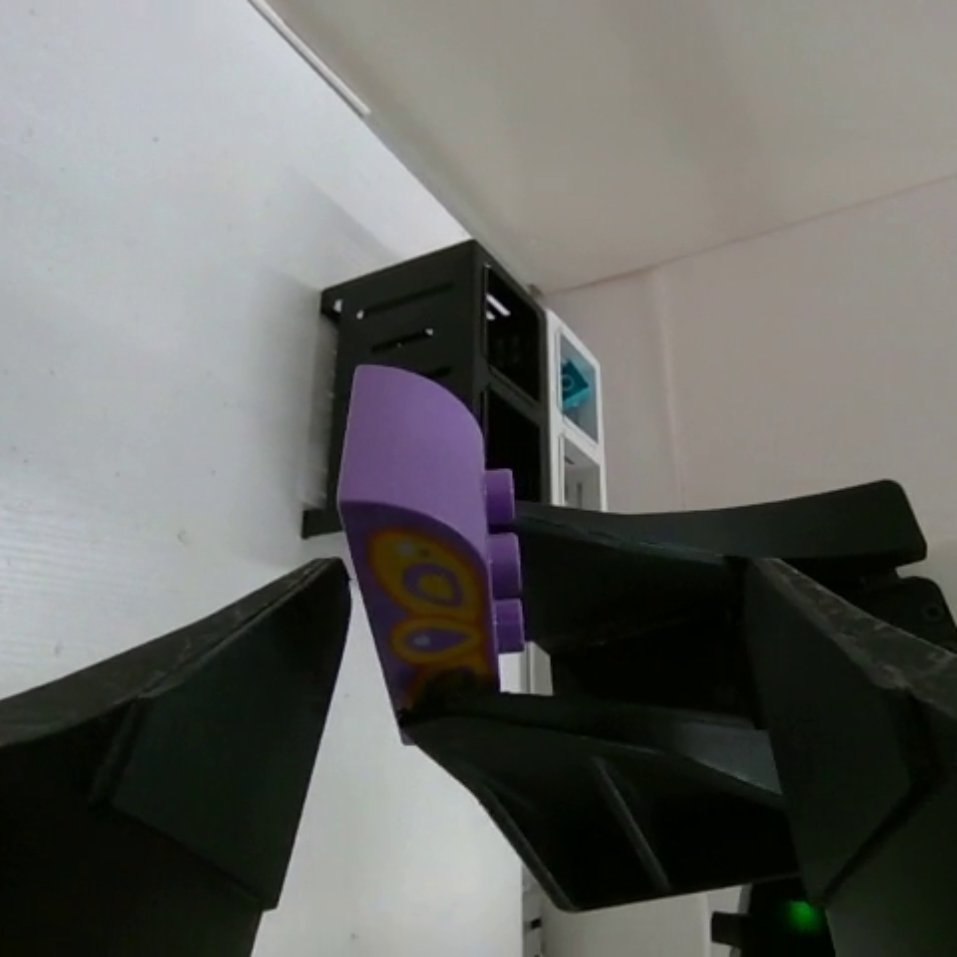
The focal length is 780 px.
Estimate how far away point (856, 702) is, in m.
0.092
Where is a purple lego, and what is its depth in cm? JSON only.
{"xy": [421, 503], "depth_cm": 10.7}
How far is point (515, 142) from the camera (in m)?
0.732
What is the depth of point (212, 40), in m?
0.507
